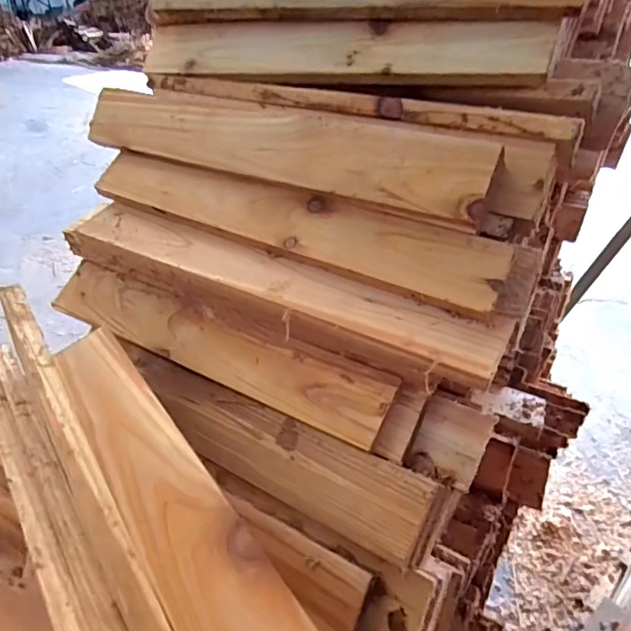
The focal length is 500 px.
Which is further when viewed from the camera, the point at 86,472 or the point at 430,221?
the point at 430,221

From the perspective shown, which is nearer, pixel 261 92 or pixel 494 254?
pixel 494 254

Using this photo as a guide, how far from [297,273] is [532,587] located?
130.6 centimetres

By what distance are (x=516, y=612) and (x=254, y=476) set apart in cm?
116.5

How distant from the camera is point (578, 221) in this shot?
0.98 metres

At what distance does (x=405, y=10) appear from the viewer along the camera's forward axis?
496 millimetres

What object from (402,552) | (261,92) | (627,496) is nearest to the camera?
(402,552)

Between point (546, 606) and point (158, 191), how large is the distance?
4.630ft

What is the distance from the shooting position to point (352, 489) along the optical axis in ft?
1.40

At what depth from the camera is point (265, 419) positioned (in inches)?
19.41

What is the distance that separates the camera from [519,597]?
131.8cm

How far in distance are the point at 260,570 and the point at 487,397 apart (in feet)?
1.37

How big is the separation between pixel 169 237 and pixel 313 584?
1.251ft

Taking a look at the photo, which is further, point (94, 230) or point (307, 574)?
point (94, 230)

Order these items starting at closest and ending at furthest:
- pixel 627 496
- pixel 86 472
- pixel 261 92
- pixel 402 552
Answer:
pixel 86 472, pixel 402 552, pixel 261 92, pixel 627 496

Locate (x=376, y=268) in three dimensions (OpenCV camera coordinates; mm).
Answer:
(57, -44, 467)

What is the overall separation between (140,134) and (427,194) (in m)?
0.37

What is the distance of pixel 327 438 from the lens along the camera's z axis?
459mm

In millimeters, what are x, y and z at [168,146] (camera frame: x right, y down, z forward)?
(-173, -199, 582)

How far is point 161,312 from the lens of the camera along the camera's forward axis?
574 mm

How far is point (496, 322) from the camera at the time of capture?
0.43 m

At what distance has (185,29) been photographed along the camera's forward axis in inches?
24.79

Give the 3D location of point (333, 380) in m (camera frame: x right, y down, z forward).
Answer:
(0.017, 0.061, 0.469)
